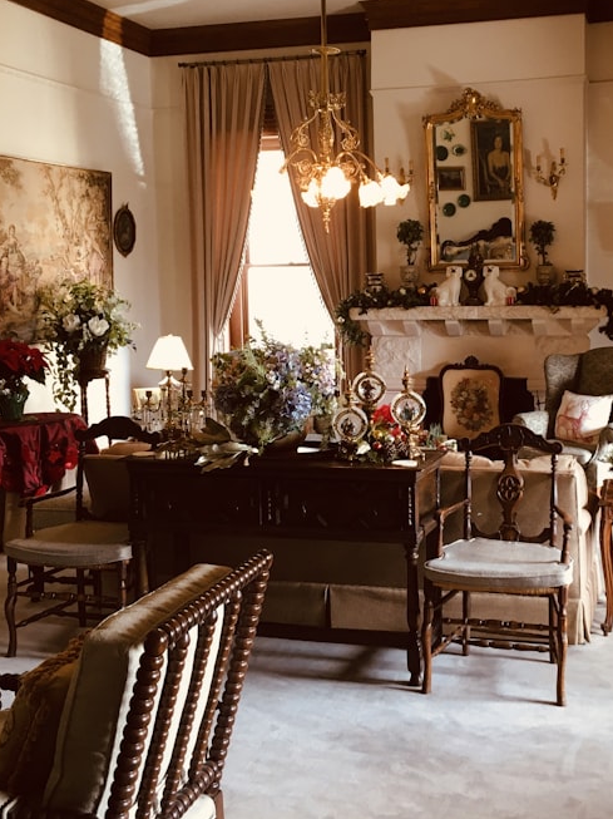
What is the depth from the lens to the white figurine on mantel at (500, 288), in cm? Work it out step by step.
Edge pixels: (496, 266), (496, 306)
Real size across the line of sight ≈ 32.8 cm
Size in pixels = 306 - 266 = 40 px
Focal length ≈ 1000 px
Distance = focal length · real size / size in pixels = 1000 · 32.8 / 40 = 820.0 cm
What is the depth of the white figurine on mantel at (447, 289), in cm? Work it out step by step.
Edge pixels: (449, 266), (446, 307)
Real size across the line of sight ≈ 33.2 cm
Size in pixels = √((449 - 446)² + (307 - 266)²) = 41 px
Distance = focal length · real size / size in pixels = 1000 · 33.2 / 41 = 809.8 cm
